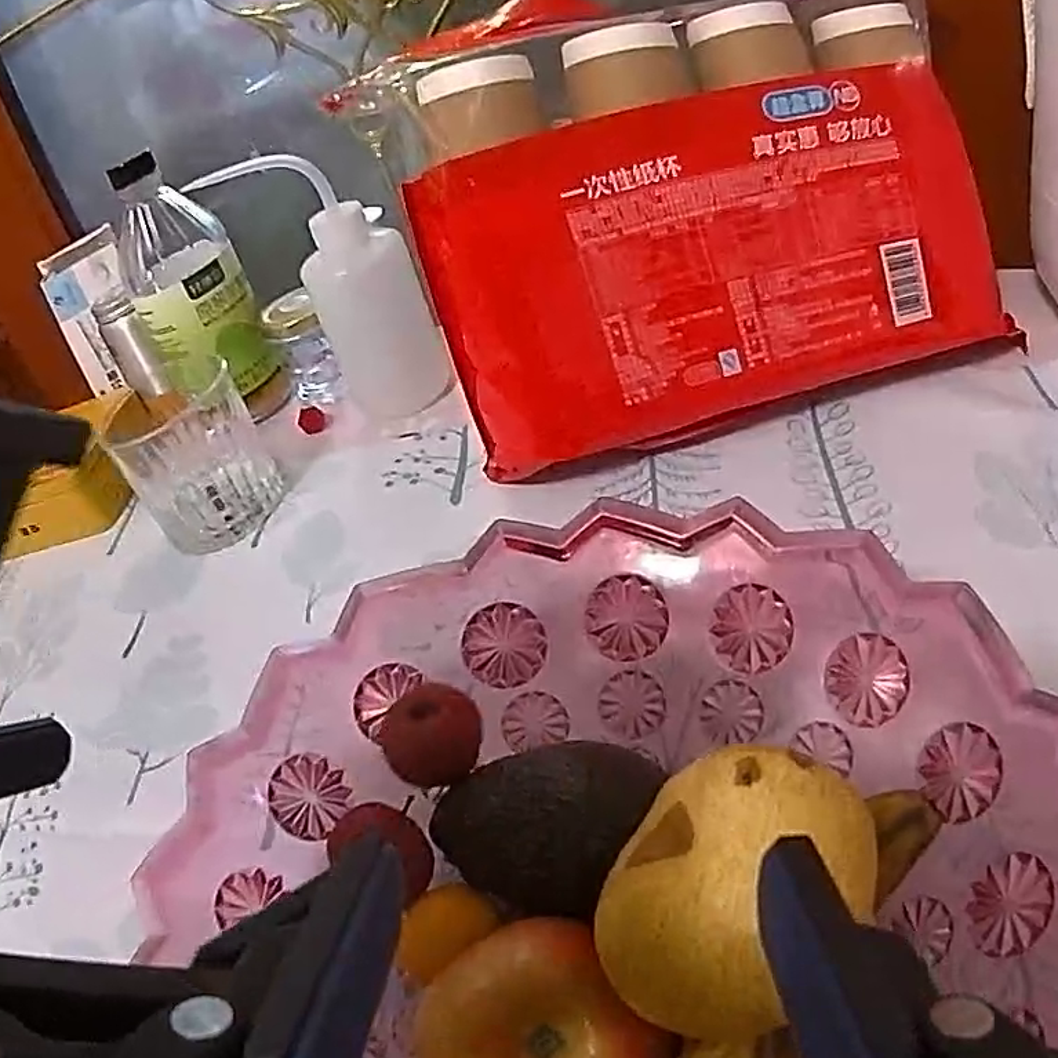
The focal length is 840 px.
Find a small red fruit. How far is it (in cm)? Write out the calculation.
Position in the image: (433, 733)
Edge pixels: (378, 735), (482, 735)
Size in pixels = 482 - 378 = 104 px
Physical size ≈ 3.3 cm
Distance = focal length · physical size / size in pixels = 840 · 3.3 / 104 = 26.7 cm
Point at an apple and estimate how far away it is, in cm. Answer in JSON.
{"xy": [524, 1044], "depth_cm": 19.0}
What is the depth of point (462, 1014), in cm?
19.2
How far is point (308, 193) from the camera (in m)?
0.480
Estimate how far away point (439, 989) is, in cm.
19.9
